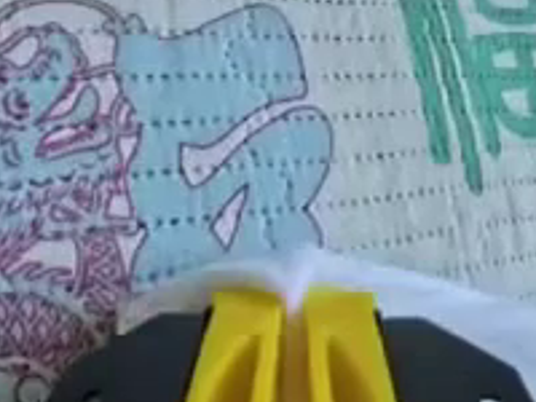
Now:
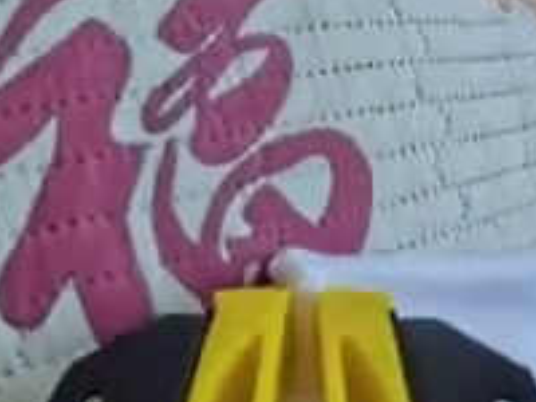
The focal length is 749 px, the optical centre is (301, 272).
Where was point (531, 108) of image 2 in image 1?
out of view
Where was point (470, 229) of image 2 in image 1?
out of view
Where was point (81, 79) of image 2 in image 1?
out of view
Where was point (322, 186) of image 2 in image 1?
out of view
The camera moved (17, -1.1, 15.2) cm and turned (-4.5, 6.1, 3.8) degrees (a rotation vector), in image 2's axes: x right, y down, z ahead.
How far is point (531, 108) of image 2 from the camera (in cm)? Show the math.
In image 1: out of view, so can't triangulate
Estimated depth: about 27.9 cm
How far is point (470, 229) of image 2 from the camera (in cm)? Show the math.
In image 1: out of view, so can't triangulate
Estimated depth: about 24.5 cm
